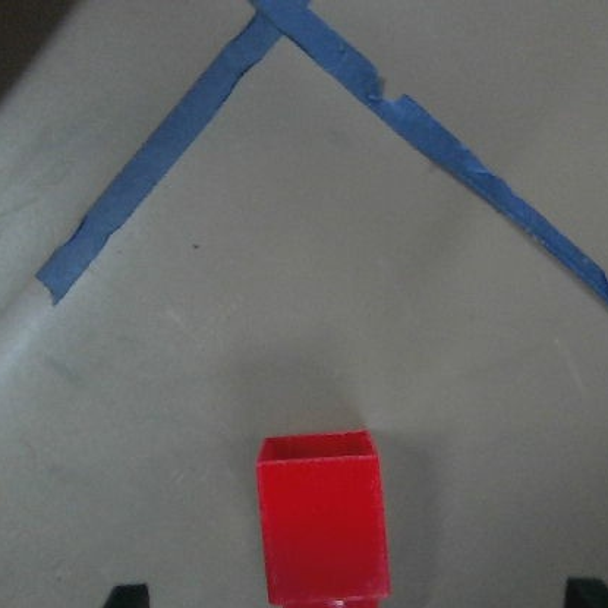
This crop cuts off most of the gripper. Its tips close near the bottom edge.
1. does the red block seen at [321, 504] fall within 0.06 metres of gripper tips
yes
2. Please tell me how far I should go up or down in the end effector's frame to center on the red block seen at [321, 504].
up by 0.020 metres
